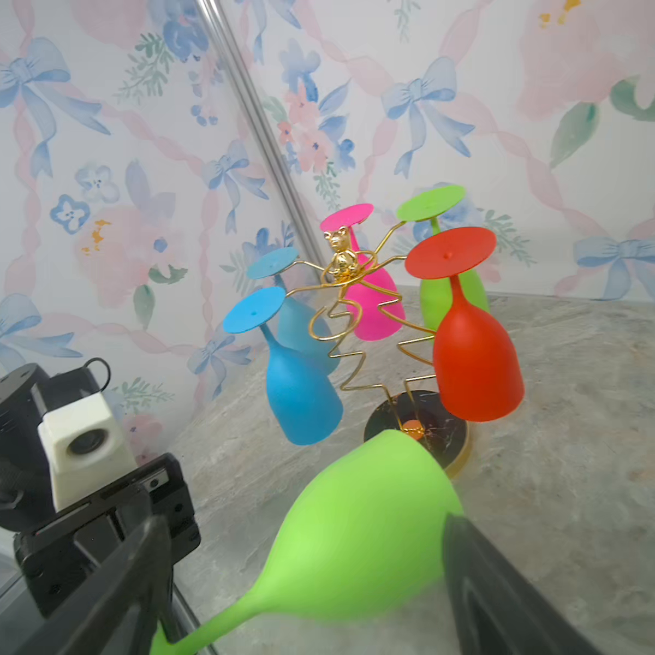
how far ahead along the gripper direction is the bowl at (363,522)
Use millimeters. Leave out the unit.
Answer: 66
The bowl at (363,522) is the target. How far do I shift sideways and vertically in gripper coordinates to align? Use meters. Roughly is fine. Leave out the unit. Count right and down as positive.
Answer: [0.03, 0.08]
